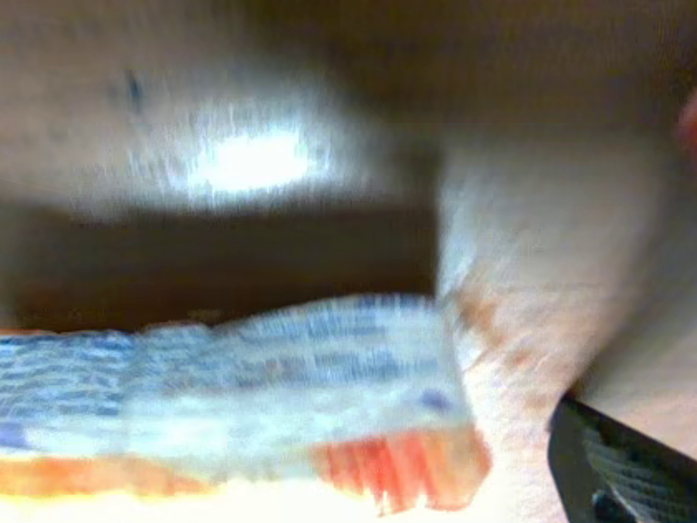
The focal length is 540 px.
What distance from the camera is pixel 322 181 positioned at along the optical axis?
0.216 feet

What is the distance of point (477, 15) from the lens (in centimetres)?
5.5

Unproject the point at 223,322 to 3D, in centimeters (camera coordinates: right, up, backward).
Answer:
(-1.9, -0.9, -8.1)

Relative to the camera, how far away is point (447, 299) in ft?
0.263

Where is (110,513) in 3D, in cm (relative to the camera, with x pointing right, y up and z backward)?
(-2.9, -3.1, -6.2)

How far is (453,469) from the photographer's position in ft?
0.223

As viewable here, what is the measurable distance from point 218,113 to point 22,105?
0.88 inches

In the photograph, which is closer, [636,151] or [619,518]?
[636,151]

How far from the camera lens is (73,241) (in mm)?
70

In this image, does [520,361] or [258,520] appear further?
[520,361]

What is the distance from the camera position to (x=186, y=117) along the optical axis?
0.059 m

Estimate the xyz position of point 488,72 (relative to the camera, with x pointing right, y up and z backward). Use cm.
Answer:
(1.4, 2.0, -5.8)

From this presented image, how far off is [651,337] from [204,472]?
0.225 ft

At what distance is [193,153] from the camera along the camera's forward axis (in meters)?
0.062

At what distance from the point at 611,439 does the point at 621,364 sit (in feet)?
0.039

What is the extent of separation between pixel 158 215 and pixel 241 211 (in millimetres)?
11

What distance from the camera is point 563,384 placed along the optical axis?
95 millimetres

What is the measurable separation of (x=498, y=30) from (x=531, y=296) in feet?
0.128

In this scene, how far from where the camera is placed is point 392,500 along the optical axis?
66mm

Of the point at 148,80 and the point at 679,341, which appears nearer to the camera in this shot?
the point at 148,80

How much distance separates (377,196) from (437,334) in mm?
22
